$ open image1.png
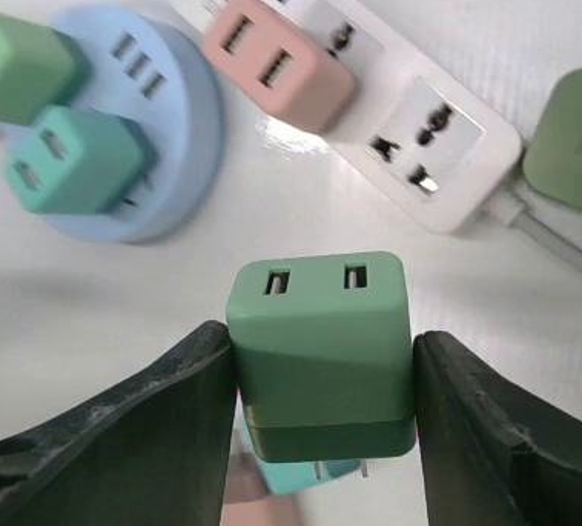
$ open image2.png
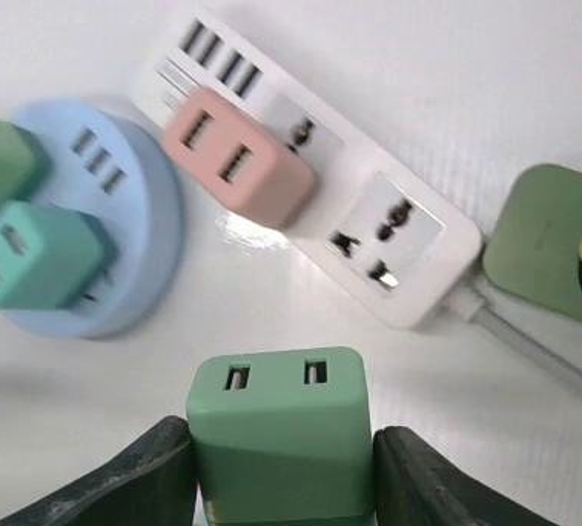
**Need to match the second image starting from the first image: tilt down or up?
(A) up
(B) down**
(A) up

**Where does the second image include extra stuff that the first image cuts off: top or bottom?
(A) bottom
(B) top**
(B) top

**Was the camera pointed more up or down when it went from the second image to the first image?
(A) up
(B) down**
(B) down

